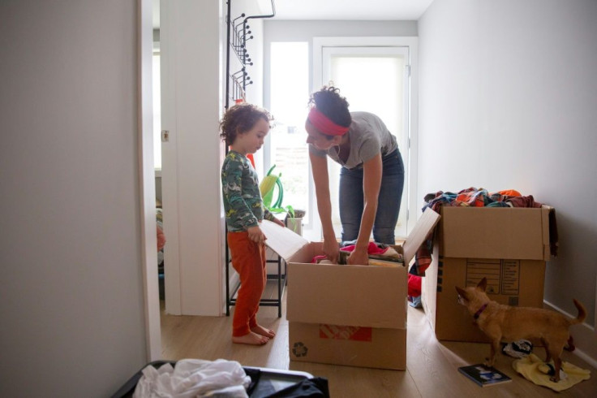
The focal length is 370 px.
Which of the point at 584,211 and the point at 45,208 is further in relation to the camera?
the point at 584,211

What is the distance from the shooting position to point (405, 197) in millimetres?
4223

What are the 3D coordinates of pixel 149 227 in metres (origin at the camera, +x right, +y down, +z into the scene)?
(-0.42, 0.08, 1.04)

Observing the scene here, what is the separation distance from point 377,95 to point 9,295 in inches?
159

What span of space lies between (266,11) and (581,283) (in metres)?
3.58

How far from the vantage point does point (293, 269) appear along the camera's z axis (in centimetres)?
142

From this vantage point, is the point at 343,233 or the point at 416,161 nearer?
the point at 343,233

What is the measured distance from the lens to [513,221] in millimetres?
1650

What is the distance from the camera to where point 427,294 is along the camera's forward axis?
6.75 ft

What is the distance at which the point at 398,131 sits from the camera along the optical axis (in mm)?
4180

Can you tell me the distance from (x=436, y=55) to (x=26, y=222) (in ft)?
12.1

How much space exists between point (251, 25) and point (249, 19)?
51 millimetres

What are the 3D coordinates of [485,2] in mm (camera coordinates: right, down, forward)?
(1275, -1336, 2510)

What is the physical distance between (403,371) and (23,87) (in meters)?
1.50

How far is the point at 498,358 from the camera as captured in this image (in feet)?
5.16

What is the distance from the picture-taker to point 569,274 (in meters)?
1.68

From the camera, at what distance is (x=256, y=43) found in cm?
361

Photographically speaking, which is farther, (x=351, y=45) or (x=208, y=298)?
(x=351, y=45)

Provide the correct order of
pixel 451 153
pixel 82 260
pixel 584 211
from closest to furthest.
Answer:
pixel 82 260
pixel 584 211
pixel 451 153

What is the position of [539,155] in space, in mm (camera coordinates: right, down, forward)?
(1228, -222, 1879)

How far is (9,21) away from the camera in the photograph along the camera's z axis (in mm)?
591

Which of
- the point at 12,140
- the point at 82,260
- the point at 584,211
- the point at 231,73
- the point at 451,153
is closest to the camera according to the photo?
the point at 12,140

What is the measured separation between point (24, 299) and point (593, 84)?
201cm
